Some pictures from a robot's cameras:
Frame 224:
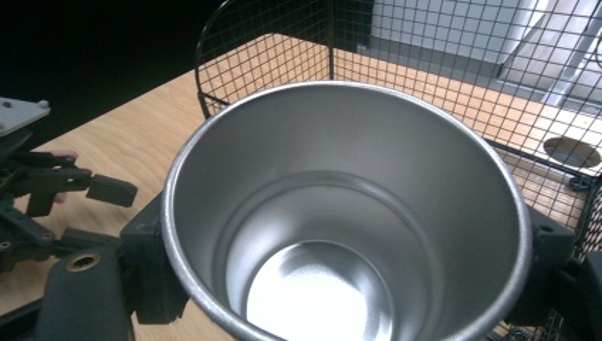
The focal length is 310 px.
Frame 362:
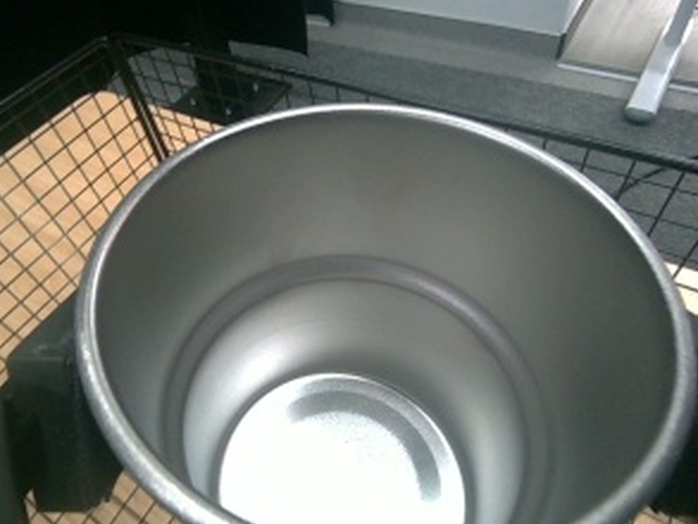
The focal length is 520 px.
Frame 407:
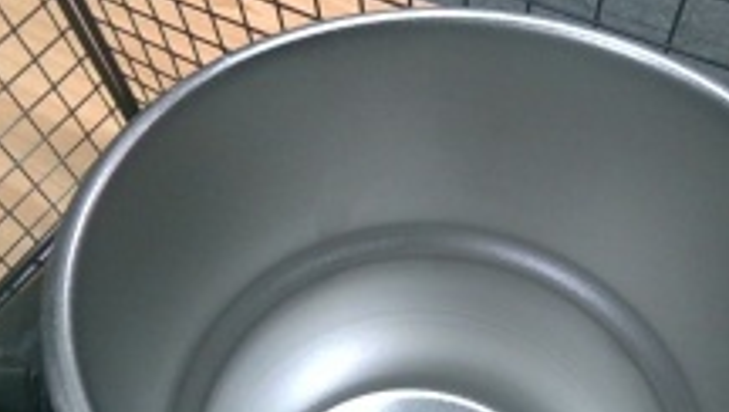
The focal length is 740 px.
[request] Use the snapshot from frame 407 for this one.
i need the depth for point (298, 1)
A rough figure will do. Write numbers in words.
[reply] thirty-four centimetres
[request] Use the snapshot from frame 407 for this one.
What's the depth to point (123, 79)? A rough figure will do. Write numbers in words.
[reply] twenty-six centimetres
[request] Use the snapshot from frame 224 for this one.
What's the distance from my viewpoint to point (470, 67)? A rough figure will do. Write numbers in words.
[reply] one hundred fifty-seven centimetres
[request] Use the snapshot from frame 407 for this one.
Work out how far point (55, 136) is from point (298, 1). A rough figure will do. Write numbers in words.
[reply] twelve centimetres
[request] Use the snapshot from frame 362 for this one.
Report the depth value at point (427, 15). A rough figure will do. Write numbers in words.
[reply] one hundred sixty-five centimetres
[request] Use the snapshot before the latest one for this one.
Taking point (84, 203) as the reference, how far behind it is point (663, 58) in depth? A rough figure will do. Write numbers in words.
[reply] one hundred two centimetres
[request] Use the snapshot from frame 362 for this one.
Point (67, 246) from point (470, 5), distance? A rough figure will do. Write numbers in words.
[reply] one hundred fifty-four centimetres
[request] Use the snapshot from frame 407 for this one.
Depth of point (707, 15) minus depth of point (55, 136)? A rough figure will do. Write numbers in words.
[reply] eighty-one centimetres
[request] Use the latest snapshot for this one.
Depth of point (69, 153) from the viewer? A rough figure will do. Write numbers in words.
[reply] twenty-nine centimetres
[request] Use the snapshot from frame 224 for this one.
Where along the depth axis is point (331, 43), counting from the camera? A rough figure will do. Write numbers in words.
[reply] forty-one centimetres
